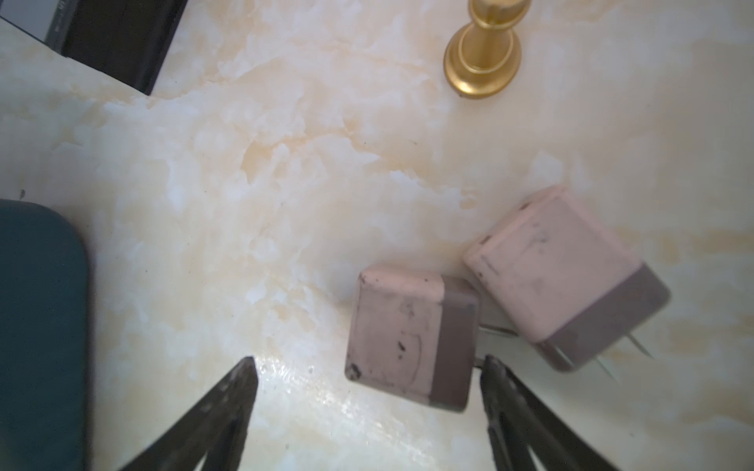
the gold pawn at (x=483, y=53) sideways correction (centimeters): 4.1 to the right
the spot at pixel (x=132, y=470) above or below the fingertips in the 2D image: below
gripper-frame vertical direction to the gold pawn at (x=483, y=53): up
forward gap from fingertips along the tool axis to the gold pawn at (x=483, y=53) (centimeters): 5.4
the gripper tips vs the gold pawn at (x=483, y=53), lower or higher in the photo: lower
